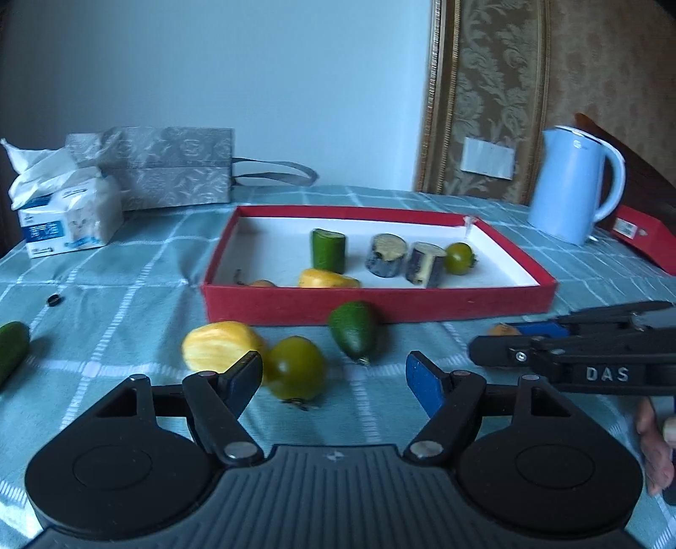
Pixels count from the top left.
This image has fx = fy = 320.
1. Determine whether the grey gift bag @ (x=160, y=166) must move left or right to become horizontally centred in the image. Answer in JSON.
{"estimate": "right"}
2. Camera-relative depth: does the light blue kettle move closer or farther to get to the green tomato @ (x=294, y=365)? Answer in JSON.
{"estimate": "closer"}
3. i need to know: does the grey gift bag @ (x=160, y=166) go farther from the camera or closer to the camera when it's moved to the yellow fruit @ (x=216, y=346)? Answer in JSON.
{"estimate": "closer"}
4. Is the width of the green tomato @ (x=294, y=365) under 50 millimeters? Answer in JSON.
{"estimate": true}
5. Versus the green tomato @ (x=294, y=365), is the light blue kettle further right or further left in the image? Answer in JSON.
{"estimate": "right"}
